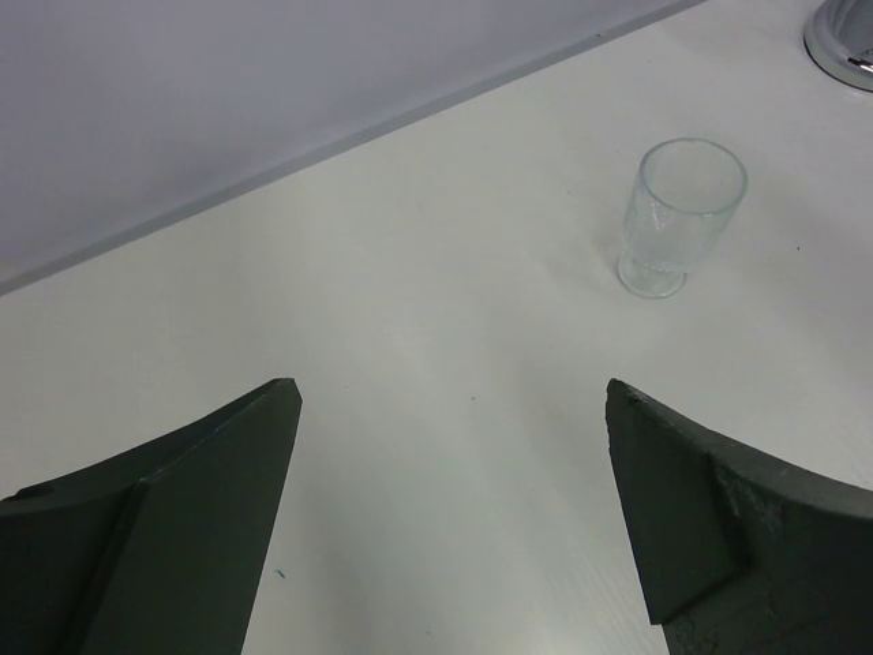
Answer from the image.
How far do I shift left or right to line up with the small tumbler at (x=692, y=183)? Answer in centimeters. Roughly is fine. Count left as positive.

-17

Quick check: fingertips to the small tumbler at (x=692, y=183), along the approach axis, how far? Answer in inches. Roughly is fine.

10

